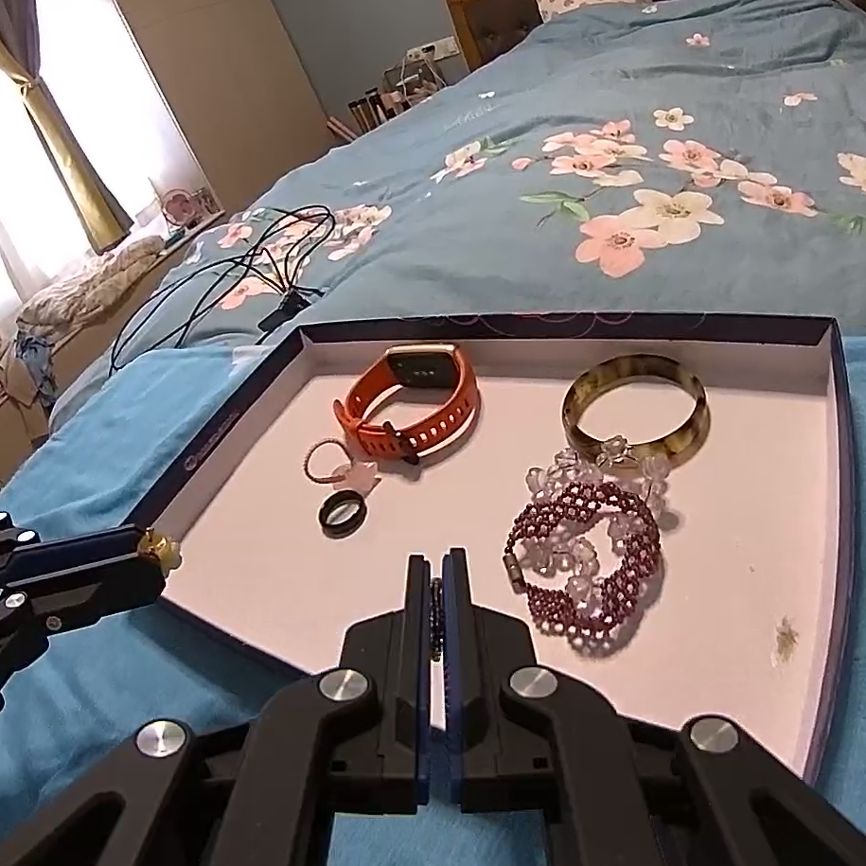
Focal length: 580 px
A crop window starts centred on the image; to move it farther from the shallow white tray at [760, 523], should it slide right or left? left
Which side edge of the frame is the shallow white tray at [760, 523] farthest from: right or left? left
